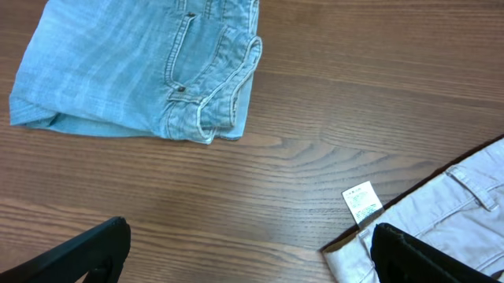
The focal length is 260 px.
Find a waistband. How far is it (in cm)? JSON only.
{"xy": [465, 184], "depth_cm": 28.3}
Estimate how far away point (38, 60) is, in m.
0.275
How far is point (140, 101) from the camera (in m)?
0.283
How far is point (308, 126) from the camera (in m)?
0.321
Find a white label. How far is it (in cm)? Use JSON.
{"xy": [359, 196], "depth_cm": 29.8}
